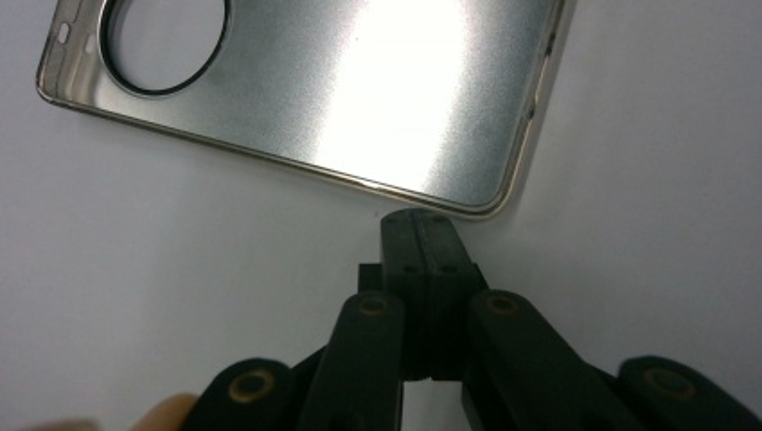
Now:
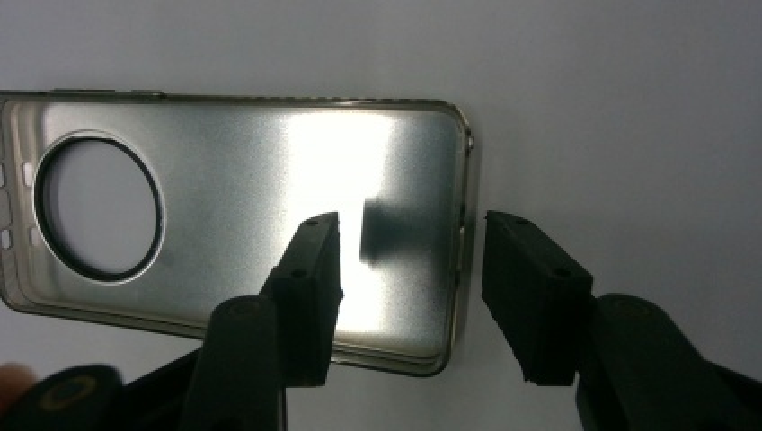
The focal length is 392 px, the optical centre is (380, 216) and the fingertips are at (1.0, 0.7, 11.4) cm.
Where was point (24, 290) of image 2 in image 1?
[60, 88]
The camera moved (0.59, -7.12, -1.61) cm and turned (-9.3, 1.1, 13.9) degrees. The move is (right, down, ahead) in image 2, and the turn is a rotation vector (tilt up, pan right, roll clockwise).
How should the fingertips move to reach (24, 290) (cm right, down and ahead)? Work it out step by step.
Same point in image 1: (60, 88)
Lens distortion: small
Without the rotation = (60, 88) rotated by (9.3, -1.1, -13.9) degrees = (-1, 101)
Disparity in y = 101 - 290 = -189 px
Pixels from centre = 101 - 216 = -115 px
Depth = (focal length · move down - pixels from centre · move ahead) / disparity = (392 · (-7.12) - (-115) · (-1.61)) / (-189) = (-2791.04 - 185.15) / (-189) = -2976.19 / (-189) = 15.7 cm
Right of the camera ≈ -14.4 cm
Down from the camera ≈ 3.0 cm
Offset = (right, down, depth) - fingertips = (-14.4, 3.0, 15.7) - (1.0, 0.7, 11.4) = (-15.4, 2.3, 4.3) cm
Is that point where the fingertips would close? no
